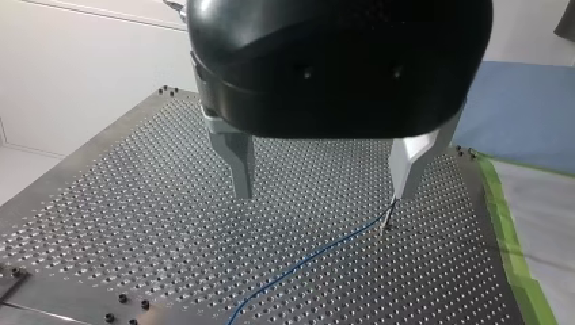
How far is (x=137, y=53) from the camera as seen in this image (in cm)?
156.5

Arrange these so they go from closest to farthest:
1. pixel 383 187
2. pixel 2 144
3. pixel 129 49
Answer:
pixel 383 187 → pixel 129 49 → pixel 2 144

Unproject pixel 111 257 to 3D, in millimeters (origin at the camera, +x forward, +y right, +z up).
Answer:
(571, -249, -114)

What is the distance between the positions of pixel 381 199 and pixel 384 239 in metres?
0.118

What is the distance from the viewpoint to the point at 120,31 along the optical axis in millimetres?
1528

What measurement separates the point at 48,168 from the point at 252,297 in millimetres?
1762

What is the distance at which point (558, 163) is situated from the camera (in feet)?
3.550

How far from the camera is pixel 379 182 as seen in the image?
33.29 inches

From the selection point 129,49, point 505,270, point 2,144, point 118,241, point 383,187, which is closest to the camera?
point 118,241

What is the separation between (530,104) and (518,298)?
0.823 meters

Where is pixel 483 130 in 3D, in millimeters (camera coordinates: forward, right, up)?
(1174, 543, 127)

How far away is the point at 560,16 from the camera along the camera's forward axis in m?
1.417

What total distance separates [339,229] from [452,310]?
210 millimetres

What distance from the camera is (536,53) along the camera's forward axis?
149.2 centimetres

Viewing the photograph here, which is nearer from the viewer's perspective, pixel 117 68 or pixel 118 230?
pixel 118 230

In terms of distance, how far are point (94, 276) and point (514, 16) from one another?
1.525 m

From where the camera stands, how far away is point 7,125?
1908 mm

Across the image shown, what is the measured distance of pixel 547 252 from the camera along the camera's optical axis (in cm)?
73.3

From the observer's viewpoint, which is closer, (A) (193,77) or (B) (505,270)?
(B) (505,270)

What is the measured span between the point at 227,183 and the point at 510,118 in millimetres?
893

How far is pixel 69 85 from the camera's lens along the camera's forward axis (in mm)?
1716

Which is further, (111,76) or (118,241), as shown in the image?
(111,76)

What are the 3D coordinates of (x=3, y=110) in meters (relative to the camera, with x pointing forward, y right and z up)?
(1.868, -1.309, 0.295)
